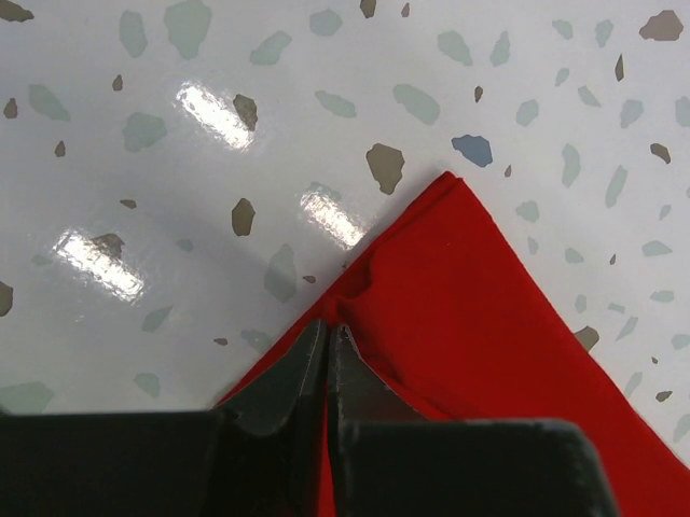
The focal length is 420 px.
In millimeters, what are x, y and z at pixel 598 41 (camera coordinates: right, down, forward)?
(105, -94, 177)

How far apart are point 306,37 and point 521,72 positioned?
0.290 ft

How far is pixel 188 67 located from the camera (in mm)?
143

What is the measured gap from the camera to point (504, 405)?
0.20 meters

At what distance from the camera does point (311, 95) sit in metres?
0.15

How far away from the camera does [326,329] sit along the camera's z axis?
5.35 inches

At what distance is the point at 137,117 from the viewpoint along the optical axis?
0.466ft

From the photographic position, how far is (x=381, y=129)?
0.532 ft

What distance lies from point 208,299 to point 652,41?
21.8 cm

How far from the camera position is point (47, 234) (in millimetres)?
142

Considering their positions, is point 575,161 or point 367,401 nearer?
point 367,401

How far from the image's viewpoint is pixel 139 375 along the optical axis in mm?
158

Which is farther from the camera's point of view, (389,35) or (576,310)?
(576,310)

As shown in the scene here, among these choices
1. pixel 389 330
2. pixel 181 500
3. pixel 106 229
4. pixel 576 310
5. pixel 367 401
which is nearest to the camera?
pixel 181 500

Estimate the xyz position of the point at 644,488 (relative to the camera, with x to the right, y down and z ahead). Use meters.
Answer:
(0.157, 0.122, 0.223)

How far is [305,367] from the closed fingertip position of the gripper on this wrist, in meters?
0.05

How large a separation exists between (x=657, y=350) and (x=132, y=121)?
0.860ft

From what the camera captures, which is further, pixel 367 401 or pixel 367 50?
pixel 367 50

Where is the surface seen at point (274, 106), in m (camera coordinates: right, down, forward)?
(-0.028, -0.057, 0.152)

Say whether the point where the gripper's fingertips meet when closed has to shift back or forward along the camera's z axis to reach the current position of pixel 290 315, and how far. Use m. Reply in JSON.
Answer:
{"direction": "forward", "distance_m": 0.019}

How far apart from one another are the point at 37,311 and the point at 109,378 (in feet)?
0.11

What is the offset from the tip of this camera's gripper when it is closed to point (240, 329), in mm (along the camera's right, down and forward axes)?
(-35, 2, 16)

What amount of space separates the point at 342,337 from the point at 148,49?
0.12 metres

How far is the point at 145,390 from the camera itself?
15.9cm

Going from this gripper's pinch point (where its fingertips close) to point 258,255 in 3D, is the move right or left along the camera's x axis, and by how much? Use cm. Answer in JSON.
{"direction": "left", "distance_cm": 2.8}

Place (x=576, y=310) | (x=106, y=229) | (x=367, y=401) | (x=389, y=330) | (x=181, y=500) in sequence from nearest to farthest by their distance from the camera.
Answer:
(x=181, y=500), (x=367, y=401), (x=106, y=229), (x=389, y=330), (x=576, y=310)

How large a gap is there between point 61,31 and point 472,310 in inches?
7.15
